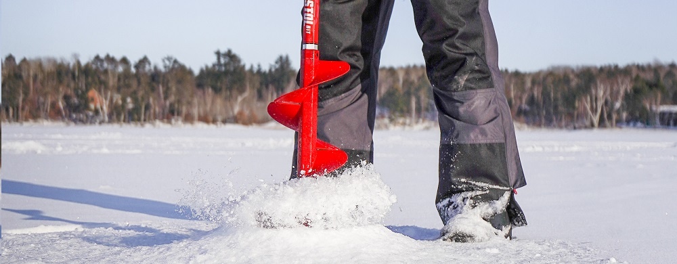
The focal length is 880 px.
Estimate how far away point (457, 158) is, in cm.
238.5
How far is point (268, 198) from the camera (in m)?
2.139
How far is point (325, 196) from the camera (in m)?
2.125
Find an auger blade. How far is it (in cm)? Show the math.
Position in the image: (288, 108)
Edge pixels: (278, 122), (302, 89)
Size in the image = sqrt((302 - 278)**2 + (122 - 89)**2) = 41 px
Actual size ~ 10.5 cm
Distance = focal length * actual size / size in the image = 880 * 10.5 / 41 = 225.4 cm
